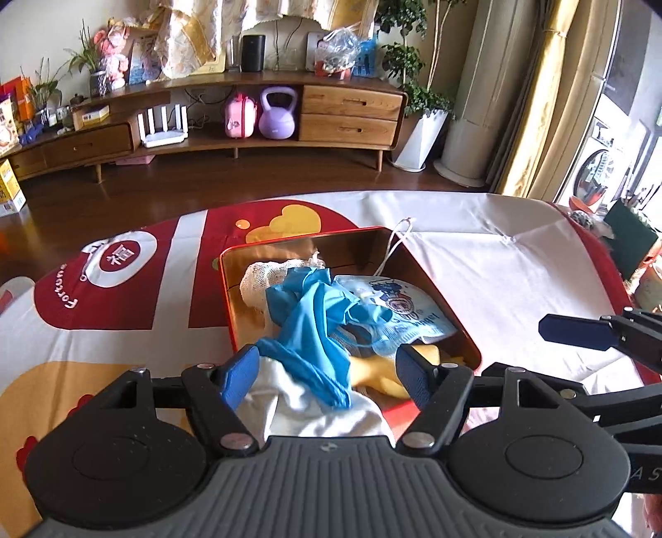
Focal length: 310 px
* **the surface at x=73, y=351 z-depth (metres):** 0.226
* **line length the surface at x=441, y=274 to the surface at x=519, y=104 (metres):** 1.487
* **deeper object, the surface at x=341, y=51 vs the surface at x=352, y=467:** surface at x=341, y=51
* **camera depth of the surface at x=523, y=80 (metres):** 1.140
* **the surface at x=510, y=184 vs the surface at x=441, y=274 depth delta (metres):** 1.045
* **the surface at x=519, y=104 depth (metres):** 1.203
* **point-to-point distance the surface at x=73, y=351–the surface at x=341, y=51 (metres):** 1.520
